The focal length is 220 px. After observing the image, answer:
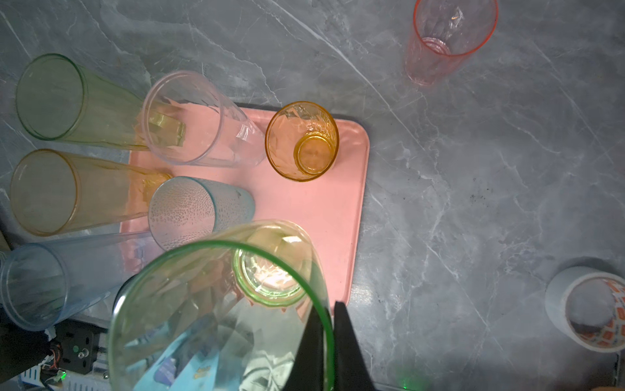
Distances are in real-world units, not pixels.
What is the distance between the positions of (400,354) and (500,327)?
0.14m

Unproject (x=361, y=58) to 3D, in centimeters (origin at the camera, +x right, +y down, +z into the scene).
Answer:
(5.2, -18.3, 32.8)

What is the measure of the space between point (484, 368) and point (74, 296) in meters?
0.50

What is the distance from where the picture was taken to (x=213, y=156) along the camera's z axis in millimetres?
216

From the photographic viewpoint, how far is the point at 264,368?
0.384ft

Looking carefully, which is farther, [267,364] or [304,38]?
[304,38]

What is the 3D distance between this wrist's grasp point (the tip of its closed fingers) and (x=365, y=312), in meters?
0.26

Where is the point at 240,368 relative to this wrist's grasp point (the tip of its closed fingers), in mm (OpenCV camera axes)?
(-45, 38, 21)

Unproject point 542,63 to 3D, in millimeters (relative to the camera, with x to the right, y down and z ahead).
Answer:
(295, -161, 300)

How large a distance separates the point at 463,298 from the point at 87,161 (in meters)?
0.49

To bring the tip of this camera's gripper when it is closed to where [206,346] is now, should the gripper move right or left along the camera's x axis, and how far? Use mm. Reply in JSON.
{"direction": "left", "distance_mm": 62}

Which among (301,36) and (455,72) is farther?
(301,36)

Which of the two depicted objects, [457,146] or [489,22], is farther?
[457,146]

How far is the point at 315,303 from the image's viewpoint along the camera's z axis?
8.1cm

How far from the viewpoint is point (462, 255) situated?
0.31 metres

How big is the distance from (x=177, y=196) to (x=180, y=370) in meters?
0.17

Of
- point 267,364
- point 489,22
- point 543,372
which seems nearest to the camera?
point 267,364

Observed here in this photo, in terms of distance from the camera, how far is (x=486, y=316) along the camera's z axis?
0.993ft

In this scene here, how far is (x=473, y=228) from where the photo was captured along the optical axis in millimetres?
307

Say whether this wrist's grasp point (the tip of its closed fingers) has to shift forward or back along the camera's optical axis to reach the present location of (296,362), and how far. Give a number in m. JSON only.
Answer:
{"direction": "back", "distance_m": 0.031}

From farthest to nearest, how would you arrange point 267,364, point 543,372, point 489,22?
point 543,372, point 489,22, point 267,364

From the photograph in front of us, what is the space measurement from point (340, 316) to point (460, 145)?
31.0 cm

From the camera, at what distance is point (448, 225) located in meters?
0.31

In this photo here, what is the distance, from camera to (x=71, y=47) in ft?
1.26

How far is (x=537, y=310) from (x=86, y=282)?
21.67 inches

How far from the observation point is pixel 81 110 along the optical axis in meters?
0.22

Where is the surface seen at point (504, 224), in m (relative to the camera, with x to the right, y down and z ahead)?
(0.245, 0.047, 0.302)
